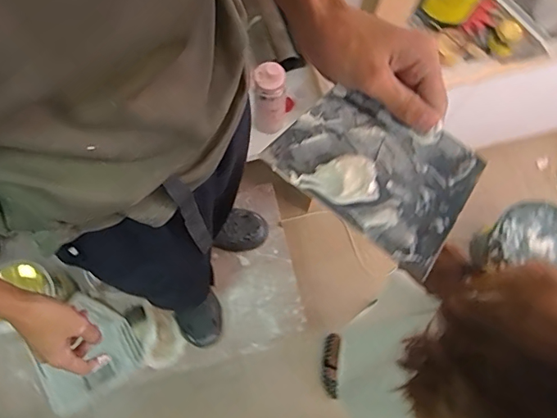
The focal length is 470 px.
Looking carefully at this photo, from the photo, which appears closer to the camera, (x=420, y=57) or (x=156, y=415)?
(x=420, y=57)

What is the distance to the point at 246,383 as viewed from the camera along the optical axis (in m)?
1.848

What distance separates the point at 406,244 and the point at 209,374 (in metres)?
1.698

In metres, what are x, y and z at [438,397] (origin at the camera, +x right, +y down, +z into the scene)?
(0.244, 0.287, 0.721)

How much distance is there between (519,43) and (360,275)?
97.4 cm

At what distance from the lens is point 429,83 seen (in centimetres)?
34.4

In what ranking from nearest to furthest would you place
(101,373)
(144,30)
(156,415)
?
(144,30), (101,373), (156,415)

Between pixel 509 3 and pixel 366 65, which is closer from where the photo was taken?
pixel 366 65

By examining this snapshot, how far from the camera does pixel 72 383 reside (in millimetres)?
1229

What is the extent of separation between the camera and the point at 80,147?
35.8 cm

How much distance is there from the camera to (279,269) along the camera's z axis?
134.2 centimetres

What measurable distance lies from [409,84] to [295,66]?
96.2 centimetres

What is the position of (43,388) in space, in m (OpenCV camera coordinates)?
(-0.612, 0.467, 1.231)

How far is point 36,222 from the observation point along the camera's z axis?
432 mm

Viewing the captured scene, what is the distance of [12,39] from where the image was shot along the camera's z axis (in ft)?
0.817

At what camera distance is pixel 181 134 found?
43.6 cm

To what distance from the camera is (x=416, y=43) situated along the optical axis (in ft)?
1.088

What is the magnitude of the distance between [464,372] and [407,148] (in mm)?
476

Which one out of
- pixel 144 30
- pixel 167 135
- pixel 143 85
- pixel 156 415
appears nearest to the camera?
pixel 144 30

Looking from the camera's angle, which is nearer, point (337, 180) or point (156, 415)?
point (337, 180)

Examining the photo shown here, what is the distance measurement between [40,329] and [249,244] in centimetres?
81.1

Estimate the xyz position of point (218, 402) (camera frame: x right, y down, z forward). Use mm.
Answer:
(-233, 749, 1831)

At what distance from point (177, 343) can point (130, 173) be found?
951 mm
